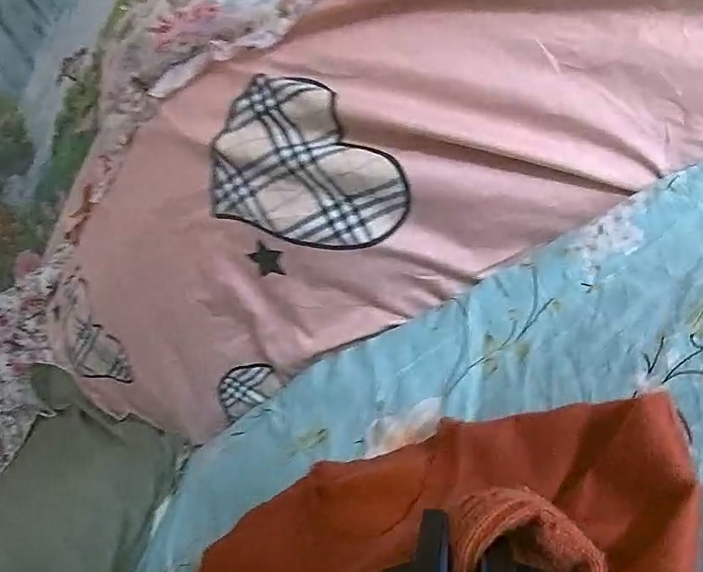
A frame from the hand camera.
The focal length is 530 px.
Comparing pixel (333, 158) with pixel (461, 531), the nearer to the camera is pixel (461, 531).
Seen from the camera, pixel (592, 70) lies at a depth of 35 centimetres.
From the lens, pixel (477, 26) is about 39 centimetres away.
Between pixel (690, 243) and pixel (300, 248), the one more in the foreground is pixel (690, 243).
